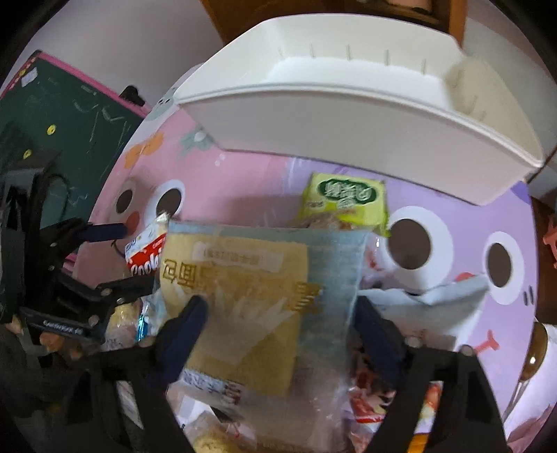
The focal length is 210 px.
(1) Depth of the white bin at 348,115 from the viewer?
Solution: Roughly 114 millimeters from the viewpoint.
(2) Distance of the big cracker bag at 251,286 relative to the white bin at 348,115?
Solution: Estimated: 119 millimeters.
(3) how far away is the green packet at 345,202 from pixel 319,371
Solution: Around 112 millimeters, point to point.
(4) Check which of the green packet at 345,202 and the big cracker bag at 251,286 is farther from the camera.
Solution: That would be the green packet.
(5) How far is it from pixel 423,244 over to pixel 236,410?
Solution: Best guess: 173 millimeters.
(6) quick q: pixel 291,108 under 55 millimeters from the cam? Return a boolean.
Solution: False
